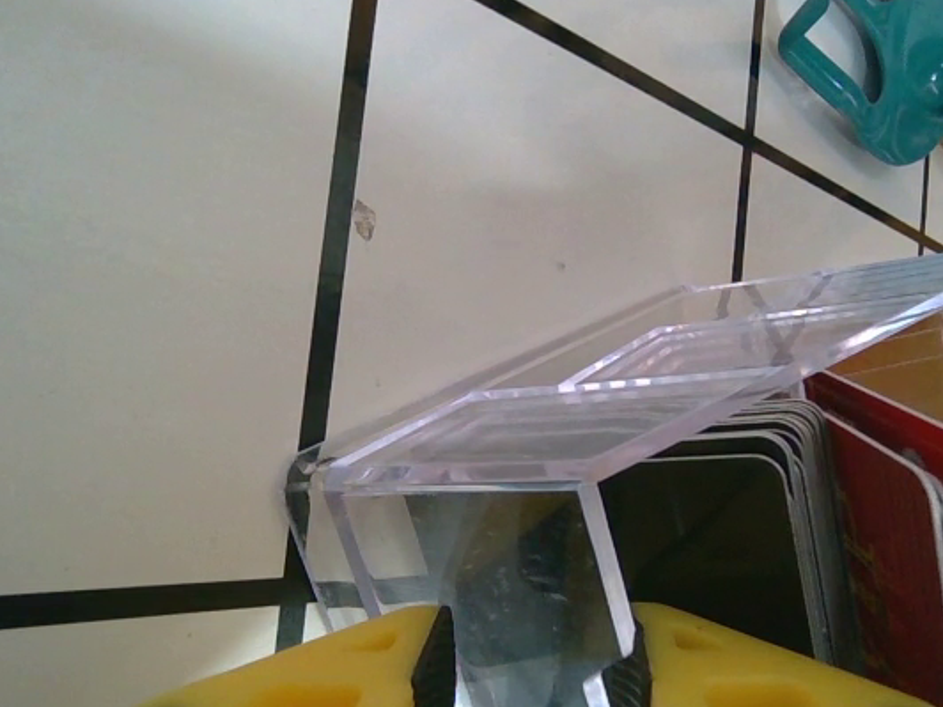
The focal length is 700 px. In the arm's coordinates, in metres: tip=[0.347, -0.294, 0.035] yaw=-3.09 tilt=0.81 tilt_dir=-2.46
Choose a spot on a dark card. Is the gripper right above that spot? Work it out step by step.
Dark card: pixel (720, 537)
Where the gripper would land: (531, 636)
Offset right in the image ≈ 0.012 m
Offset up in the image ≈ 0.015 m
Image right, in the arm's axes = (cos(yaw), sin(yaw)) = (cos(-3.09), sin(-3.09)) = (-0.999, -0.052)
Image up, in the arm's axes = (-sin(yaw), cos(yaw)) = (0.052, -0.999)
Move = offset right × image right + offset up × image up = 0.012 × (-0.999, -0.052) + 0.015 × (0.052, -0.999) = (-0.011, -0.016) m
Goal = tip + move = (0.347, -0.294) + (-0.011, -0.016) = (0.336, -0.310) m
Distance to move = √((-0.011)² + (-0.016)²) = 0.019 m
Lined up (within 0.02 m)? 0.019 < 0.02, so yes
